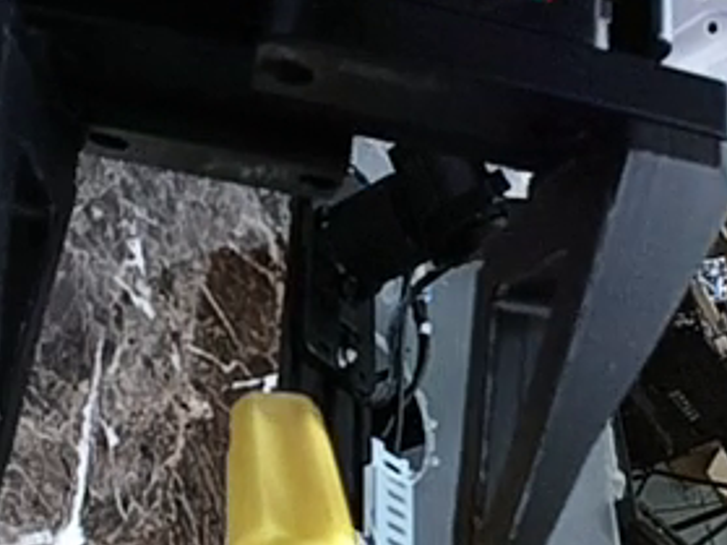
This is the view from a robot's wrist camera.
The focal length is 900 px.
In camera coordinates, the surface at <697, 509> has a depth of 343.8 centimeters.
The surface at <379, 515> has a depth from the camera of 51.8 centimeters.
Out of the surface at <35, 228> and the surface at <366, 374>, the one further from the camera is the surface at <366, 374>.
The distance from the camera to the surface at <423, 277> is 65.5 centimeters.
